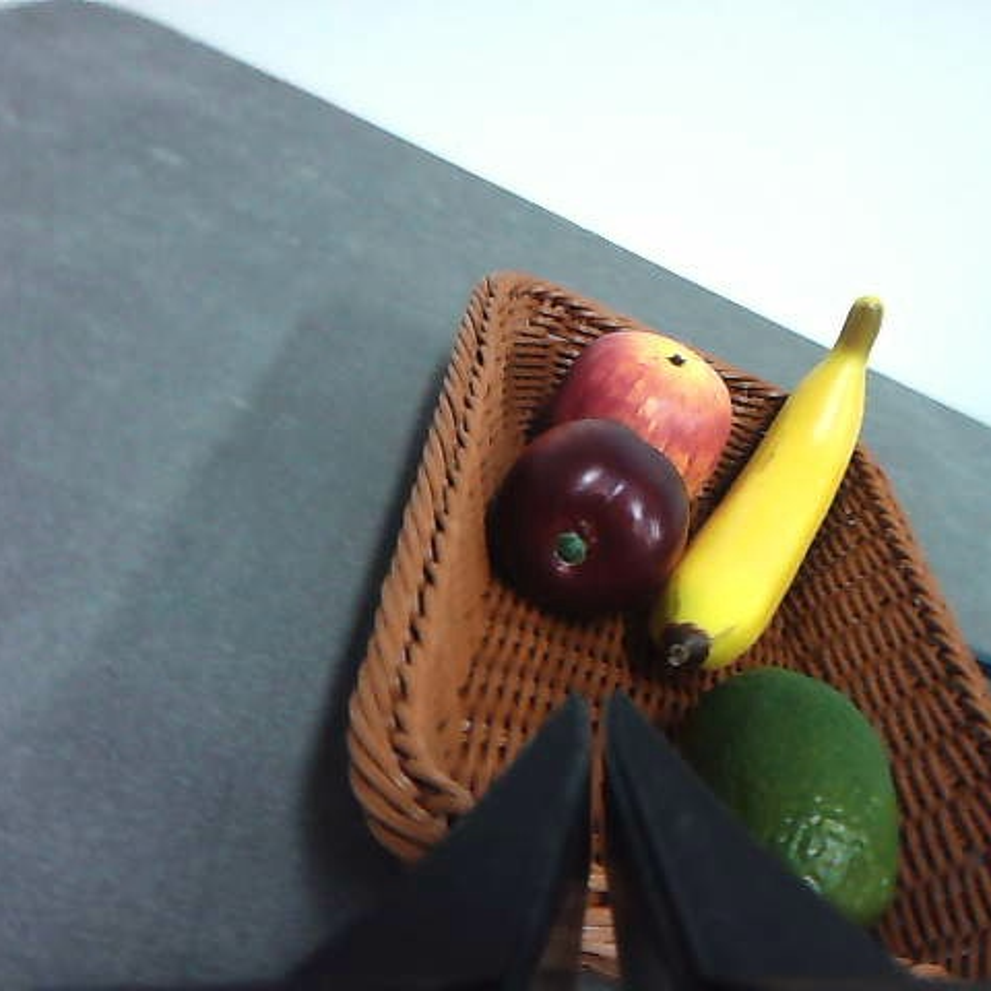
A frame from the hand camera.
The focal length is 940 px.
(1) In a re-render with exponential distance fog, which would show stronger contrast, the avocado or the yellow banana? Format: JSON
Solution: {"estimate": "the avocado"}
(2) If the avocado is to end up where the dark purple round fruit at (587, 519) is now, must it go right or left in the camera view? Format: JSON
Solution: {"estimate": "left"}
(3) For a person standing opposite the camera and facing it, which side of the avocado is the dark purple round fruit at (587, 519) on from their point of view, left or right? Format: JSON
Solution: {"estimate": "right"}
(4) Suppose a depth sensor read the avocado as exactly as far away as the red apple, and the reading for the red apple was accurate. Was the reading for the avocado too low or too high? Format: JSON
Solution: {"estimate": "too high"}
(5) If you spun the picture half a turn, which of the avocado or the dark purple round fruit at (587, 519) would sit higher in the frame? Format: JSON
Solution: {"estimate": "the avocado"}
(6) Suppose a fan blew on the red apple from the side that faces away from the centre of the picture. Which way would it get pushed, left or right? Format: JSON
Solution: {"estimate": "left"}
